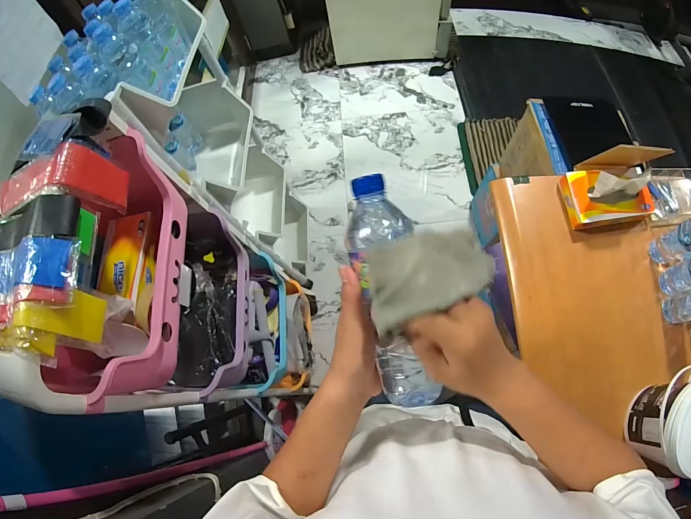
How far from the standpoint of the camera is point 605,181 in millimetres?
562

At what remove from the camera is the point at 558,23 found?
173.9cm

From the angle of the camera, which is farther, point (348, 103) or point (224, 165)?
point (348, 103)

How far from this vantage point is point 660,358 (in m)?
0.552

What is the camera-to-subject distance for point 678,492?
44.4 cm

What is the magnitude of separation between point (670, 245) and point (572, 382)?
15.53 inches

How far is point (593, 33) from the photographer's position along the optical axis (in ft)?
5.356

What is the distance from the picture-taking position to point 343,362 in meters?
0.333

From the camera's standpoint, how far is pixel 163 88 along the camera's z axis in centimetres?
55.5

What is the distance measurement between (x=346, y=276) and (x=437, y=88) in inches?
65.72

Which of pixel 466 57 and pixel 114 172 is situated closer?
pixel 114 172

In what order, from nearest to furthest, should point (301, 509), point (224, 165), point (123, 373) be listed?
point (301, 509) → point (123, 373) → point (224, 165)

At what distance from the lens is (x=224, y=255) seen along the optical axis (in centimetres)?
77.7

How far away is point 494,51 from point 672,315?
67.94 inches

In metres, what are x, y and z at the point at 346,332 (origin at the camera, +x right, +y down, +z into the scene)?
(0.001, 0.066, 0.332)

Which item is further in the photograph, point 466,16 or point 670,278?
point 466,16

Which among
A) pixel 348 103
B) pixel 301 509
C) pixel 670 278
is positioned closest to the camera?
pixel 301 509

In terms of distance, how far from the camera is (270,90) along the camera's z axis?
6.069 ft

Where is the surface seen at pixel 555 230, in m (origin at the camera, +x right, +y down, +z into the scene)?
(0.438, -0.068, 0.680)

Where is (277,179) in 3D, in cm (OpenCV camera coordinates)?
(-23.4, -26.6, 120.1)

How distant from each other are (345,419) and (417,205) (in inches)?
52.28

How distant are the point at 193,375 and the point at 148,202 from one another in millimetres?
358

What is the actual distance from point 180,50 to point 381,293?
0.656 metres
